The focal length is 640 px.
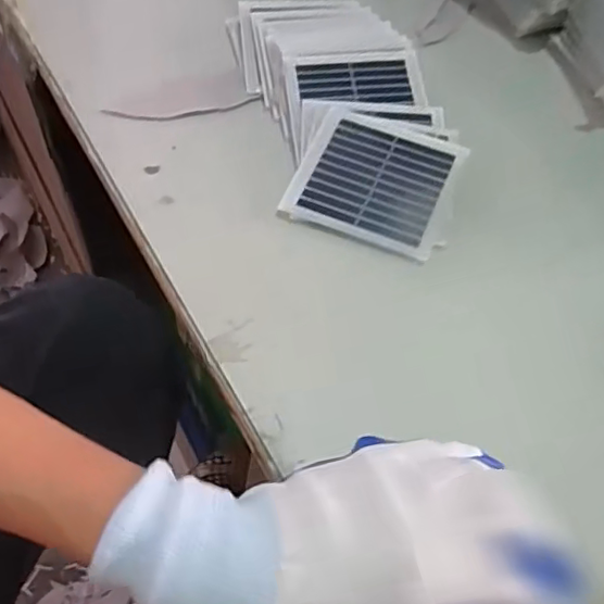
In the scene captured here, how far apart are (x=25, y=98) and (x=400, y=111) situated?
75.0 centimetres

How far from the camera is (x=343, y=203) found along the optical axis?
41.7 cm

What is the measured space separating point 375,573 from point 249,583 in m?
0.042

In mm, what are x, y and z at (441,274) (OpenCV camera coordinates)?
(78, -14, 397)

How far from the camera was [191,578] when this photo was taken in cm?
20.6

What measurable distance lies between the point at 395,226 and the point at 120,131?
202 millimetres

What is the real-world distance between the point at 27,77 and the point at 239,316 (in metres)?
0.313

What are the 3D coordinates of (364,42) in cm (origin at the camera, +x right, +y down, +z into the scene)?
(3.9, -18.4, 50.3)

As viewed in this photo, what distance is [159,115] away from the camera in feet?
1.528

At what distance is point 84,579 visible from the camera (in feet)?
3.081

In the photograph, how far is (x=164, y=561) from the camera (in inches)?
8.17

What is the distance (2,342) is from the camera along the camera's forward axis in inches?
13.61

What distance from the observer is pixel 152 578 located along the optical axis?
0.673 feet

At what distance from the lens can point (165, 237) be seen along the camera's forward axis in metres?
0.392

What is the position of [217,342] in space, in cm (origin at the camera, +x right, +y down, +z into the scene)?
(-4.8, 2.3, 34.5)

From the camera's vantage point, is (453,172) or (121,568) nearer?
(121,568)

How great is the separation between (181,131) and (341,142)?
0.111 m

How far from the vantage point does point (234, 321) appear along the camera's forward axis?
1.168 feet

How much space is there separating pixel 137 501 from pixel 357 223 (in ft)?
0.796
